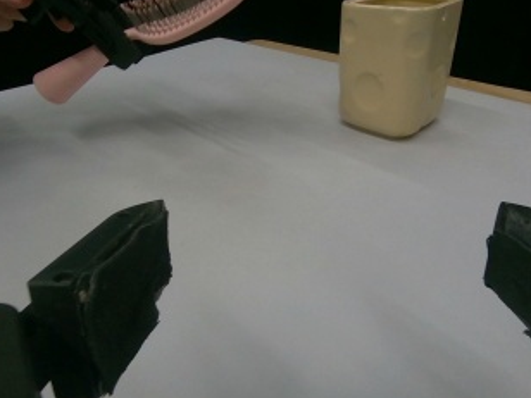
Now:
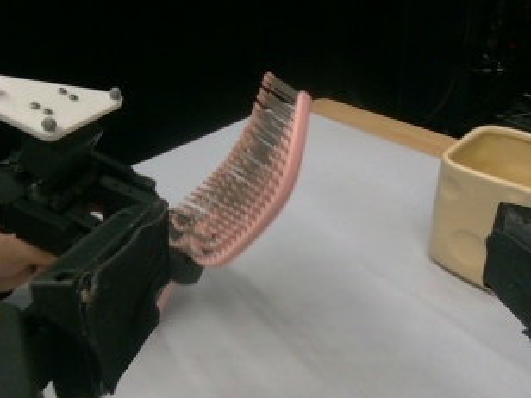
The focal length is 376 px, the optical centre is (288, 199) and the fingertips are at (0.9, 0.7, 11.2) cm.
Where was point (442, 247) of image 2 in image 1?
[348, 99]
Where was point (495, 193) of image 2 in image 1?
[384, 22]
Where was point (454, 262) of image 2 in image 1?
[358, 113]
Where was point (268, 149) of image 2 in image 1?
out of view
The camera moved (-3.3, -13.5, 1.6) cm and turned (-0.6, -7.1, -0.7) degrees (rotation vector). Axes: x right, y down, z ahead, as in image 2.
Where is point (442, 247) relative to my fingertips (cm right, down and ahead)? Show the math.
In image 1: (348, 99)
Lens distortion: small
Corrected for the turn = (348, 99) rotated by (0.6, 7.1, 0.7) degrees = (399, 93)
Disparity in y = 93 - 247 = -154 px
Pixels from centre = 93 - 199 = -106 px
Depth = (focal length * move down - pixels from centre * move ahead) / disparity = (376 * (-13.5) - (-106) * 1.6) / (-154) = (-5076 - (-169.6)) / (-154) = -4906.4 / (-154) = 31.9 cm
Right of the camera = (x - centre x) * depth / focal length = (442 - 288) * 31.9 / 376 = 13.1 cm
Down from the camera = (y - centre y) * depth / focal length = (247 - 199) * 31.9 / 376 = 4.1 cm
Offset = (right, down, depth) - fingertips = (13.1, 4.1, 31.9) - (0.9, 0.7, 11.2) = (12.2, 3.4, 20.7) cm
Would closing now pinch that exact spot? no
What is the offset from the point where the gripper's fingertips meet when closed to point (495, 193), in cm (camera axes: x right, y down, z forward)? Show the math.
In image 1: (384, 22)
Lens distortion: small
Corrected for the turn = (384, 22) rotated by (0.6, 7.1, 0.7) degrees = (438, 11)
Disparity in y = 11 - 193 = -182 px
Pixels from centre = 11 - 199 = -188 px
Depth = (focal length * move down - pixels from centre * move ahead) / disparity = (376 * (-13.5) - (-188) * 1.6) / (-182) = (-5076 - (-300.8)) / (-182) = -4775.2 / (-182) = 26.2 cm
Right of the camera = (x - centre x) * depth / focal length = (495 - 288) * 26.2 / 376 = 14.4 cm
Down from the camera = (y - centre y) * depth / focal length = (193 - 199) * 26.2 / 376 = -0.4 cm
Offset = (right, down, depth) - fingertips = (14.4, -0.4, 26.2) - (0.9, 0.7, 11.2) = (13.5, -1.1, 15.0) cm
Would closing now pinch that exact spot? no
